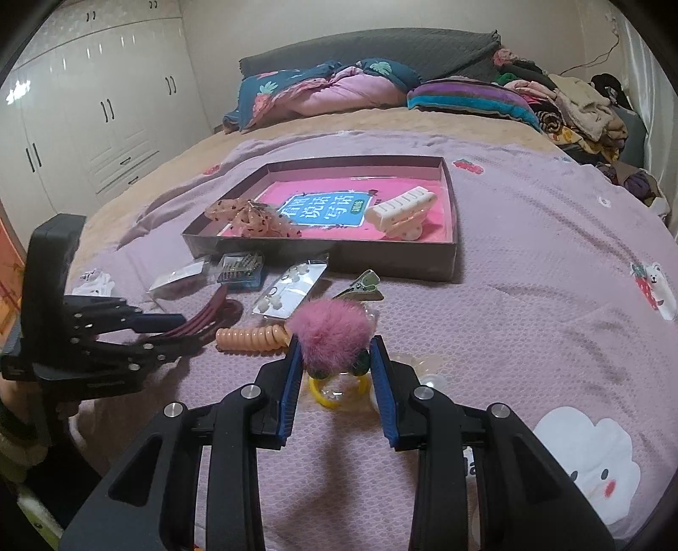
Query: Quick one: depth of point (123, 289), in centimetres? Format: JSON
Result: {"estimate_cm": 27.5}
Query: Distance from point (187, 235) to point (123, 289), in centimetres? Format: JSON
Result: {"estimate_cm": 13.8}
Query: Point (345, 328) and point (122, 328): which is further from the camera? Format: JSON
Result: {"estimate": "point (122, 328)"}
